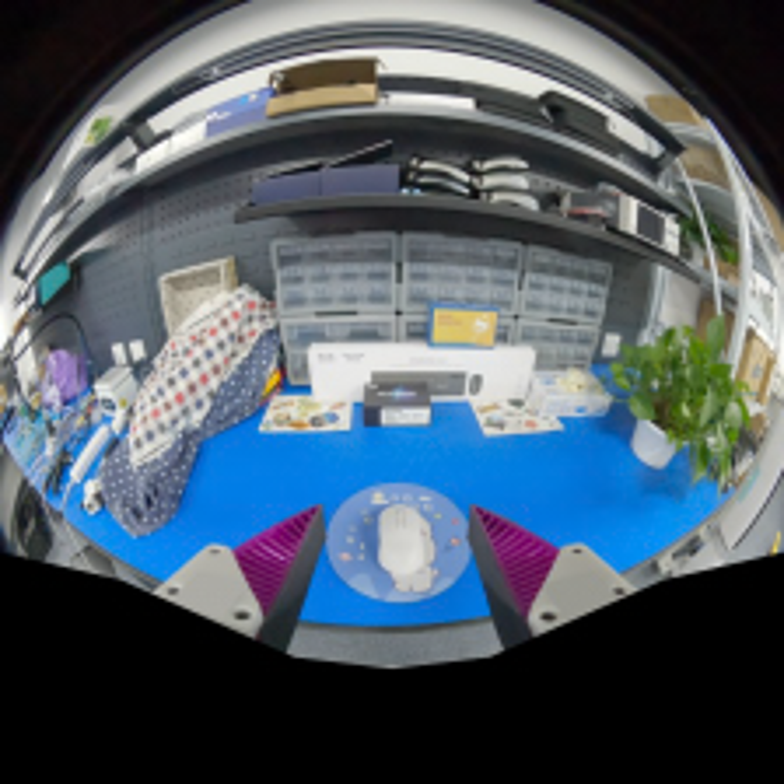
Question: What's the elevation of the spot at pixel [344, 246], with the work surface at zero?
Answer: 355 mm.

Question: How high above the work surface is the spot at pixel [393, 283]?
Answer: 269 mm.

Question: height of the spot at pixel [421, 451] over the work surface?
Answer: 0 mm.

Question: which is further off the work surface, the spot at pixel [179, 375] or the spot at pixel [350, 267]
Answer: The spot at pixel [350, 267].

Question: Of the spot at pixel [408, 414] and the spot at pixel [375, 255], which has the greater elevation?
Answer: The spot at pixel [375, 255].

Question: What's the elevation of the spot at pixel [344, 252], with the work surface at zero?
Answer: 341 mm.

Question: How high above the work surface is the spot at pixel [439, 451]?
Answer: 0 mm.

